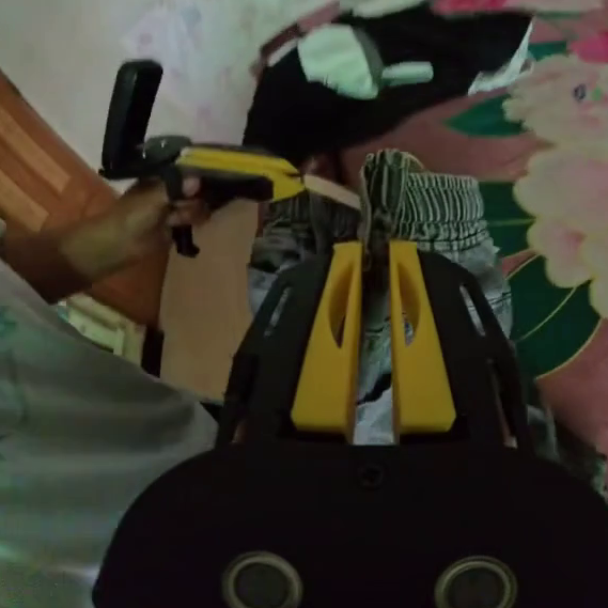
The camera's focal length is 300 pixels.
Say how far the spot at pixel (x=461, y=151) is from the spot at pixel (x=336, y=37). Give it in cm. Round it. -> About 48 centimeters.
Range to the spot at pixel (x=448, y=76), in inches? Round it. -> About 19 inches.
